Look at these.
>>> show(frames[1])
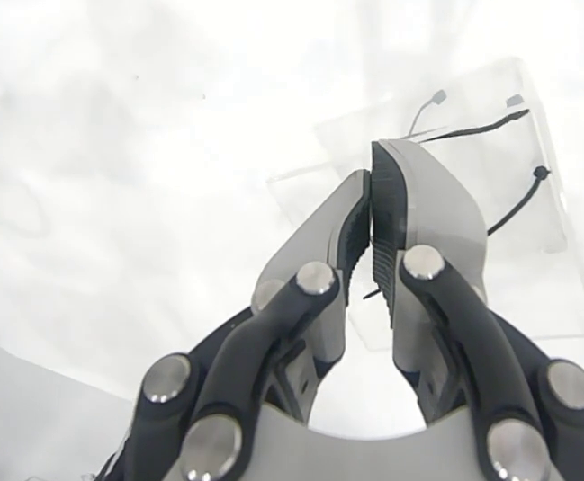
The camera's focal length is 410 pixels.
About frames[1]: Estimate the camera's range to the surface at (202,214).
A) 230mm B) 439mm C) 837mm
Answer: A
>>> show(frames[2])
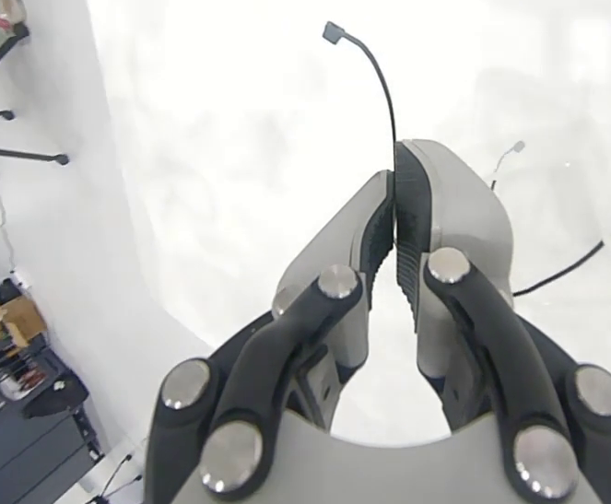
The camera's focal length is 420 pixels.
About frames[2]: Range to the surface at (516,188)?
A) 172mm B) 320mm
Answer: A
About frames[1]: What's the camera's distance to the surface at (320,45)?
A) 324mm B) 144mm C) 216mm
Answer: B
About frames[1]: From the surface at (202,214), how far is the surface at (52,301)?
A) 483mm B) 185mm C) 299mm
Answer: B
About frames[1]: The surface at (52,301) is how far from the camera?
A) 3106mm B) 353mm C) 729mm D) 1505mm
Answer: B
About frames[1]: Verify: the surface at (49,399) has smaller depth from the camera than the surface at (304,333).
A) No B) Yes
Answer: A
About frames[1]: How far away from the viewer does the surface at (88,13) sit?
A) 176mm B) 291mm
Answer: A
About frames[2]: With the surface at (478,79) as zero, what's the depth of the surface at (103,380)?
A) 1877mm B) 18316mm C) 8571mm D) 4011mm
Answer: D
